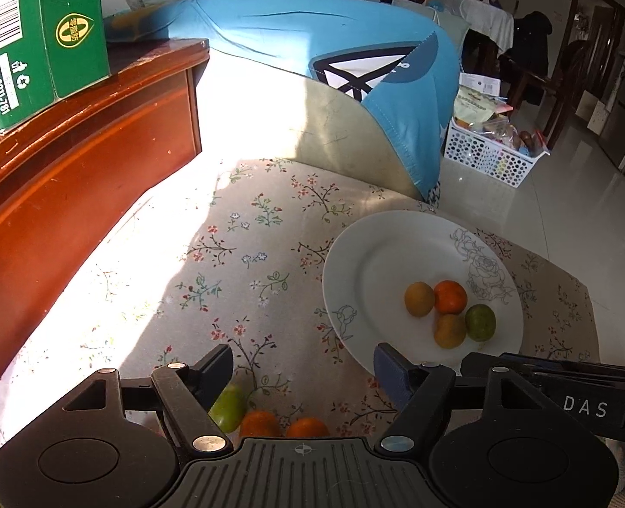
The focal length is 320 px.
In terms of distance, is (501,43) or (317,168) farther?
(501,43)

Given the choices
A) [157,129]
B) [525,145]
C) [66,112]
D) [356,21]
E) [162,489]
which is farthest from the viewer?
[525,145]

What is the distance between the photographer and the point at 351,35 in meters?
0.273

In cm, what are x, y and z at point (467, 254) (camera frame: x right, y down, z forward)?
(16.6, -0.2, 31.7)

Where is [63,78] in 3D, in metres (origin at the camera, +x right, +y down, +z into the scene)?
(-0.196, -0.145, 0.169)

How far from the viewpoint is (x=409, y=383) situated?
0.342 ft

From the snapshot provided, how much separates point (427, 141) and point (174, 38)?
0.352 meters

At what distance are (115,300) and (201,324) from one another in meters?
0.095

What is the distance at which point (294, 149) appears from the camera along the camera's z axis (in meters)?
0.397

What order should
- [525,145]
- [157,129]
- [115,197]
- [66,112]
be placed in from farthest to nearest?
[525,145] > [157,129] > [115,197] > [66,112]

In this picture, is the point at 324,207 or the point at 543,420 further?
the point at 324,207

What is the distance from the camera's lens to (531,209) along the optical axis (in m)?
1.024

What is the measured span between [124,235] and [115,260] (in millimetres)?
35

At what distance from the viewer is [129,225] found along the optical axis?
1.043ft

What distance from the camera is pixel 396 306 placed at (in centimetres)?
27.6

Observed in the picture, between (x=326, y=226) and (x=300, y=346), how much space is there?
136mm

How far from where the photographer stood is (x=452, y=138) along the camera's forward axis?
1.090 meters

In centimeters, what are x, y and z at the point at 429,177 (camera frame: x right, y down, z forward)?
(14.1, -9.4, 36.4)

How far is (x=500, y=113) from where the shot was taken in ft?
3.653

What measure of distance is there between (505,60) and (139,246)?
2543mm

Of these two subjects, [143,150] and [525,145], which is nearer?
[143,150]

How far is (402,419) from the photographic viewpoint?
0.067 meters

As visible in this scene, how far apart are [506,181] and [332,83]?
109.4cm
